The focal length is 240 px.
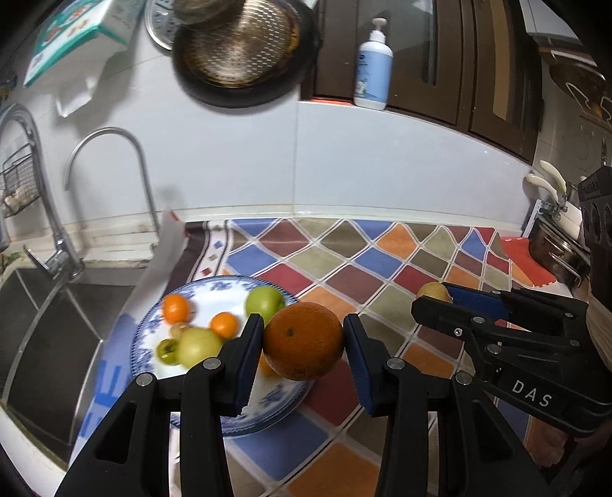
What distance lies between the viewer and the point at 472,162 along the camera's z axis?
38.6cm

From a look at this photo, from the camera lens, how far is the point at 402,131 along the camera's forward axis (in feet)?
1.145

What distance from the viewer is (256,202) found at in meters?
0.411

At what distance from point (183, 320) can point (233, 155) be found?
0.271 m

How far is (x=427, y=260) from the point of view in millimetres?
405

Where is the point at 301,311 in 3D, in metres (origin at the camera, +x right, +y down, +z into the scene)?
(-0.001, 0.025, 0.112)

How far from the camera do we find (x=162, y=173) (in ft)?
1.148

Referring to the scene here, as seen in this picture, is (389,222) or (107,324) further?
(389,222)

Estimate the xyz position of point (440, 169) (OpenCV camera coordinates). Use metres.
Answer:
(0.280, -0.185, 0.396)

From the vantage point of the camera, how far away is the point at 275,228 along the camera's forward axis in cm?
40.7

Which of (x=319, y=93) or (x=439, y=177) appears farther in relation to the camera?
(x=439, y=177)

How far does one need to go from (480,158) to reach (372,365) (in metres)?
0.549

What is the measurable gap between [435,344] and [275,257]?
0.907 ft

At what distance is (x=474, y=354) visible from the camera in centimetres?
8.3

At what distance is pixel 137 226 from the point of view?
0.390 meters

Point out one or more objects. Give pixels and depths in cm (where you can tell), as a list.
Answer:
- pan (240, 57)
- colourful diamond-patterned mat (382, 267): 38.0 cm
- blue-and-white plate (152, 325): 24.1 cm
- sink (46, 325)
- curved faucet (141, 160): 24.7 cm
- lotion bottle (373, 69): 28.4 cm

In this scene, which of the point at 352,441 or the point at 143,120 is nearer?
the point at 352,441

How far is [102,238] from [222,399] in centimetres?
54.3
